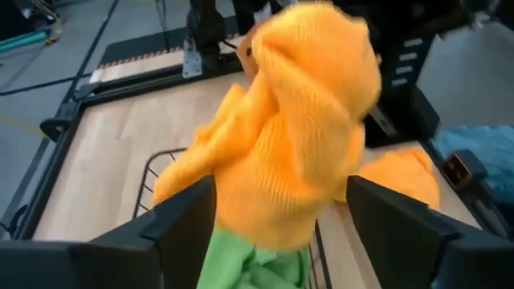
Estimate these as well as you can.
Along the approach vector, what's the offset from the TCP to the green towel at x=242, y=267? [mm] Roughly 141 millimetres.
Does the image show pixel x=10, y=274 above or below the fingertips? Pixel x=10, y=274 appears below the fingertips in the image.
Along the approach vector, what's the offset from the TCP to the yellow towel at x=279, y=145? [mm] Roughly 22 millimetres.
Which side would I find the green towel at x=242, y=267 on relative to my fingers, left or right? For the green towel at x=242, y=267, it's left.
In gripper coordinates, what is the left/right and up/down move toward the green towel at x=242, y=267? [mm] It's 31 millimetres left and 181 millimetres down in the gripper's frame.
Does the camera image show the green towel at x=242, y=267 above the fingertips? No.
